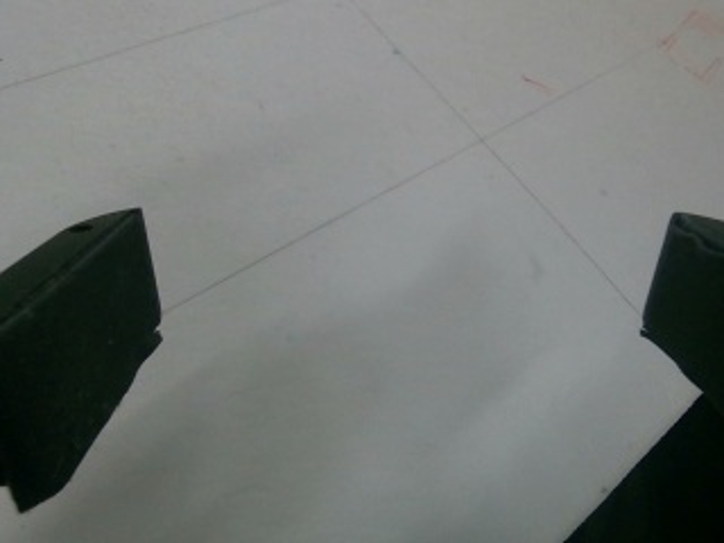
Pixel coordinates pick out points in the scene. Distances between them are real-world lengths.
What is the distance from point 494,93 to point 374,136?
5.5cm

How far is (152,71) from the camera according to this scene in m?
0.167

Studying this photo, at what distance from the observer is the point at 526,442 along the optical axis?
0.132 meters

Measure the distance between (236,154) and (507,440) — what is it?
11.8 cm

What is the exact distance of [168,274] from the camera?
13.6 centimetres

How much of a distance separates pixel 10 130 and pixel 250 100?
7.2 cm

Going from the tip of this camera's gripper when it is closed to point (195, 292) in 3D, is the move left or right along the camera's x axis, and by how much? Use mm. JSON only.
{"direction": "left", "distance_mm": 52}

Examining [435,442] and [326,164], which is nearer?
[435,442]

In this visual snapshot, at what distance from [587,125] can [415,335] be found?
115mm

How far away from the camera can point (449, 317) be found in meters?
0.144

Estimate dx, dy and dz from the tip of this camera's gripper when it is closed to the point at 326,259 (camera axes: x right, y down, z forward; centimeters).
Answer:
(-1.7, 0.1, 3.9)

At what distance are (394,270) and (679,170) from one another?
126 mm

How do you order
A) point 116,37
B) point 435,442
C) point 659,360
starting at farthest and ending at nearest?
point 116,37 → point 659,360 → point 435,442

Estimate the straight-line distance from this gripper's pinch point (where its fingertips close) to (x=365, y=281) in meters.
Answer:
0.039

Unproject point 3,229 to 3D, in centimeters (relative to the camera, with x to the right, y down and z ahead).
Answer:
(-9.8, -1.1, 13.5)

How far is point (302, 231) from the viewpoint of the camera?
0.490 ft

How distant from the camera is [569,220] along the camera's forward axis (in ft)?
0.548

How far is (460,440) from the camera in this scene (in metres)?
0.129

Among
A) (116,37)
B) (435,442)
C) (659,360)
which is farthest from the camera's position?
(116,37)

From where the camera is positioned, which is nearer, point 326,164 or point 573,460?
point 573,460

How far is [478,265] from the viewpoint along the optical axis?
0.505 feet

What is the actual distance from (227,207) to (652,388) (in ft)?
0.456

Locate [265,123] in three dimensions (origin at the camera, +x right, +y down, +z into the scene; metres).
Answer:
(-0.032, -0.050, 0.165)

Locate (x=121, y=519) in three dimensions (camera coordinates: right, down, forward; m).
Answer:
(-0.054, 0.055, 0.110)

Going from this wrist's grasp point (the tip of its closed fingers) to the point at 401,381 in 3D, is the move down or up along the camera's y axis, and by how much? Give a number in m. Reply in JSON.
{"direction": "down", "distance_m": 0.034}

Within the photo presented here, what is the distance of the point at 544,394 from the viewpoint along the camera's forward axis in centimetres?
13.8

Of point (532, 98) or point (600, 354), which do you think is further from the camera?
point (532, 98)
